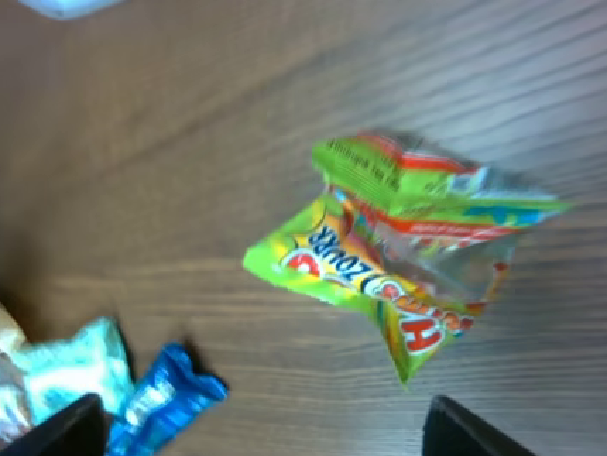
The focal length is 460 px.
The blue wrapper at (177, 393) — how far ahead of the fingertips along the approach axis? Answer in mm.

I'd say 199 millimeters.

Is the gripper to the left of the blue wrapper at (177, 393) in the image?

no

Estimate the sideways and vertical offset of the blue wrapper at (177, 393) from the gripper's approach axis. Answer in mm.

Move the gripper 66 millimeters left and 170 millimeters down.

